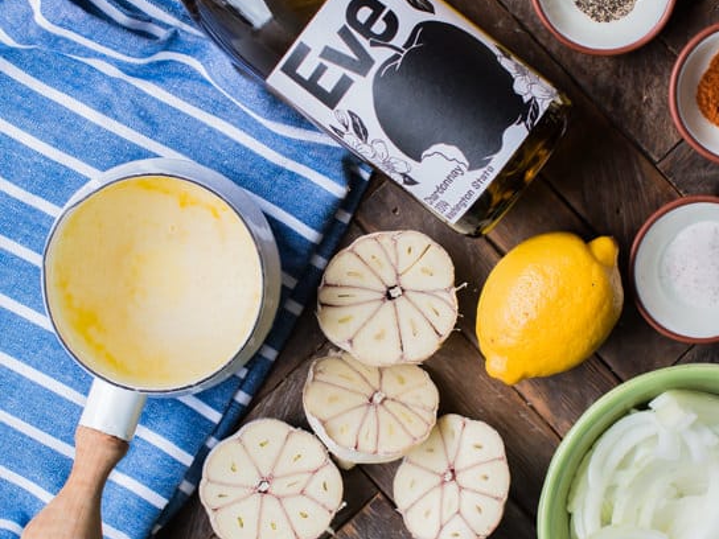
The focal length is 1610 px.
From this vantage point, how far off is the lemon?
~70.7 centimetres.
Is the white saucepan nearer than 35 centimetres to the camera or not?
No.
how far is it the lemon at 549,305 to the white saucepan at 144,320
~18.2 centimetres.
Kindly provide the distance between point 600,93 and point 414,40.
~11.7 centimetres.
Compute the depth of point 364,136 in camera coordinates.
~69.2 centimetres.
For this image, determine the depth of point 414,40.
~68.4 centimetres.
